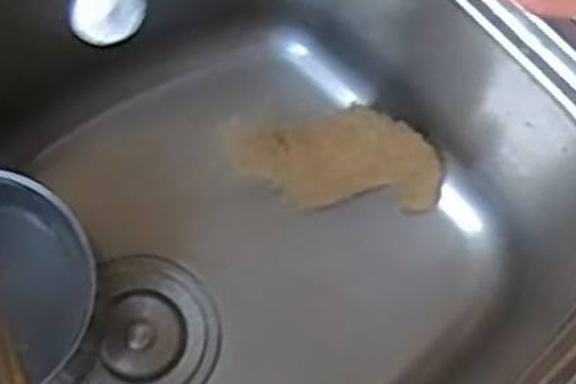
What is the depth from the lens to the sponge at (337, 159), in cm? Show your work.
Edge pixels: (232, 158), (442, 163)
True size across the line of sight ≈ 14.4 cm
Apparent size = sqrt((442 - 232)^2 + (163 - 158)^2) = 210 px
Focal length ≈ 950 px
Depth = focal length * true size / apparent size = 950 * 14.4 / 210 = 65.1 cm
